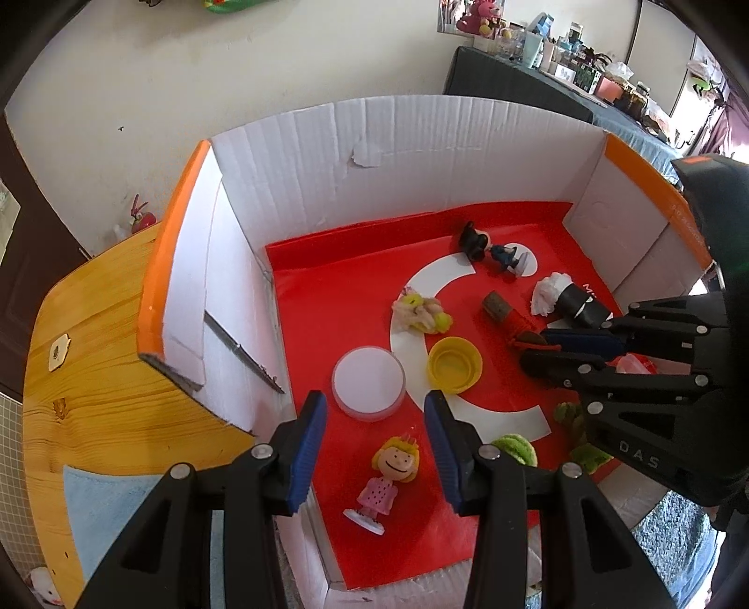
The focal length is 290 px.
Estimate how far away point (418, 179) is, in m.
0.159
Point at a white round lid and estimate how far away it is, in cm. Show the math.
Location: (369, 382)
Opposite edges: (368, 346), (368, 421)
Apparent span = 421 - 346 = 75 px
Actual span ≈ 3.9 cm
Distance = focal length × actual span / apparent span = 290 × 3.9 / 75 = 15.1 cm
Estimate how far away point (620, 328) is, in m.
0.121
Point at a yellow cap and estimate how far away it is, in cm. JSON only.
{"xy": [454, 365], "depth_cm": 15.2}
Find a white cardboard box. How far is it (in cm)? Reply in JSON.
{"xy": [421, 140], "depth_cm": 13.5}
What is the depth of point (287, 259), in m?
0.178
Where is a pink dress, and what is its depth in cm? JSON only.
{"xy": [378, 496], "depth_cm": 11.3}
